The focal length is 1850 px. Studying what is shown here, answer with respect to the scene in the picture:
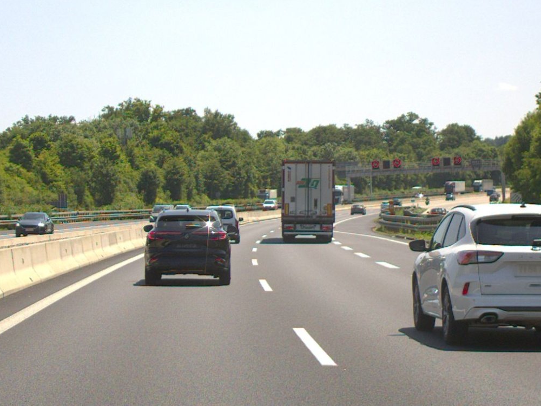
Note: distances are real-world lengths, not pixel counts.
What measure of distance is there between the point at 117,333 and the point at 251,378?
20.7 feet

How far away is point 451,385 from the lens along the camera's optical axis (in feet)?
54.9

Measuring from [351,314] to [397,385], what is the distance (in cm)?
1116

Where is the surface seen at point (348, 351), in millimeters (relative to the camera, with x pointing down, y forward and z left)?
(1613, 20343, -856)

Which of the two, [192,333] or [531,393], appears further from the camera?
[192,333]

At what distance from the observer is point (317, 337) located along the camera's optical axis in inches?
892

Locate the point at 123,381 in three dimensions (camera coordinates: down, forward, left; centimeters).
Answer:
(159, 1662, 133)

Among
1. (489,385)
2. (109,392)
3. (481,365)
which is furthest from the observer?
(481,365)

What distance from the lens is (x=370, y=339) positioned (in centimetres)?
2255

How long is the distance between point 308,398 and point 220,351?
5.19 m

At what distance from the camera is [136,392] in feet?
51.3

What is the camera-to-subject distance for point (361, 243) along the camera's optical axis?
3137 inches

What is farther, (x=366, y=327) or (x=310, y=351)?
(x=366, y=327)

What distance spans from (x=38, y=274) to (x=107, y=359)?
18240 millimetres

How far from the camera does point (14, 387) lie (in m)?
15.8

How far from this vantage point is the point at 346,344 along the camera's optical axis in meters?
21.3

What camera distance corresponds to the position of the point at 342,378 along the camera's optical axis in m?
17.2

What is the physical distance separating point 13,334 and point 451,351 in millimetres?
5664

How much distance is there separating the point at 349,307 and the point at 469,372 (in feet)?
37.4

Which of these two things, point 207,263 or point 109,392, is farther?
point 207,263

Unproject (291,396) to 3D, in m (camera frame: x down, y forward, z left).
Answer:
(1.60, 15.46, -0.18)

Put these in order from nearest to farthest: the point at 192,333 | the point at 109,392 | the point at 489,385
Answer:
the point at 109,392 < the point at 489,385 < the point at 192,333

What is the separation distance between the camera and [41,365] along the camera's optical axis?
711 inches
